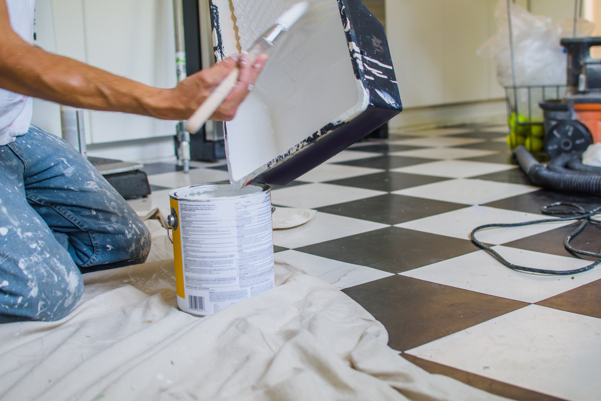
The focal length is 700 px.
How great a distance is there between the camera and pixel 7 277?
879 millimetres

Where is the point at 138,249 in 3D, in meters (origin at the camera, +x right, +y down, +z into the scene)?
(-0.27, 0.08, 1.19)

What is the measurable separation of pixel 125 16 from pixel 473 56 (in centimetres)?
188

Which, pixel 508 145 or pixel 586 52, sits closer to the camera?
pixel 586 52

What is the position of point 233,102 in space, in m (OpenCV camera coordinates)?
(-0.07, -0.11, 0.75)

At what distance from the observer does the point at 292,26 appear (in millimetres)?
926

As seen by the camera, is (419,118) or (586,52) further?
(419,118)

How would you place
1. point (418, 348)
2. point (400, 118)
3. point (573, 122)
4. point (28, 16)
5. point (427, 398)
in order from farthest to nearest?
point (400, 118), point (573, 122), point (28, 16), point (418, 348), point (427, 398)

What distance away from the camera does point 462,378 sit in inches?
27.8

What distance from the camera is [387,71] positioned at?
0.82m

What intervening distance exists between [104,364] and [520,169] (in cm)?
149

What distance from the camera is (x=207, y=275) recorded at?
34.9 inches

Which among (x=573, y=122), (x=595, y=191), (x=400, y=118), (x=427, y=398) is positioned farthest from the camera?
(x=400, y=118)

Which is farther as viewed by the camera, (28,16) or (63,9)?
(63,9)

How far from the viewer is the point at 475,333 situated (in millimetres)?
817

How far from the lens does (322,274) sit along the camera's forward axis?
42.8 inches

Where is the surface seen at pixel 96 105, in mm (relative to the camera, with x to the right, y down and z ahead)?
(-222, -104, 770)

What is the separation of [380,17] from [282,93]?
6.81 ft

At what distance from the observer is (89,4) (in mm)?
2138

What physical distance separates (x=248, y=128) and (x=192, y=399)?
48cm

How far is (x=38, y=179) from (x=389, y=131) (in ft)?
7.09

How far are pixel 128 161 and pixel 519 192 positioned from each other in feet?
4.01

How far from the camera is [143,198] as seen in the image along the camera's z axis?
1.80 meters
